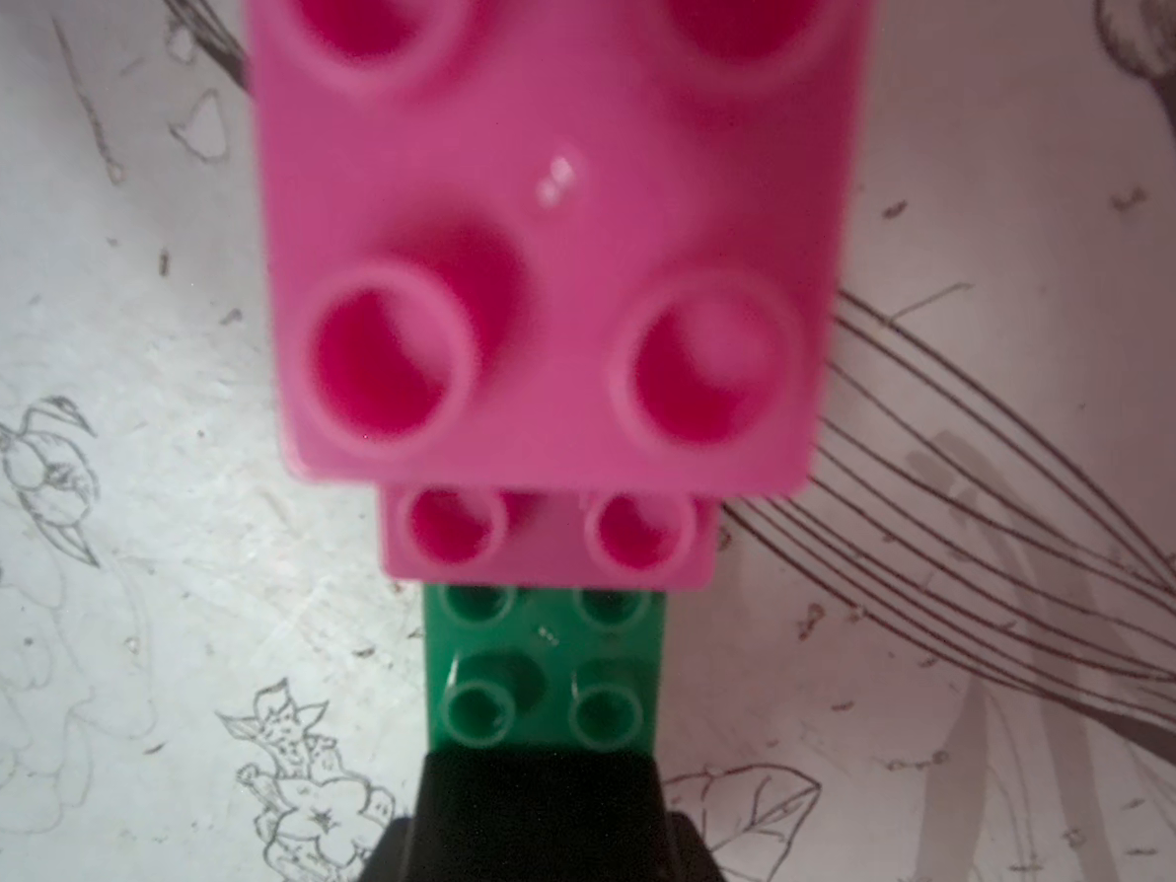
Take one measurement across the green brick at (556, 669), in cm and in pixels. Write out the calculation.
True size ≈ 3.0 cm
Endpoints: (426, 666), (658, 672)
Size in the image = sqrt((658 - 426)^2 + (672 - 666)^2) = 232 px
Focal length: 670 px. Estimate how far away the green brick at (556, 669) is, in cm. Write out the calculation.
Distance from the camera = focal length * true size / size in the image = 670 * 3.0 / 232 = 8.7 cm
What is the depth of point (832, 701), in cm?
11.1
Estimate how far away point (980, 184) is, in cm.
8.8
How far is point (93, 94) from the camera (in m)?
0.087
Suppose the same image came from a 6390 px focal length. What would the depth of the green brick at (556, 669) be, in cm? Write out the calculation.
Distance from the camera = focal length * true size / size in the image = 6390 * 3.0 / 232 = 82.6 cm
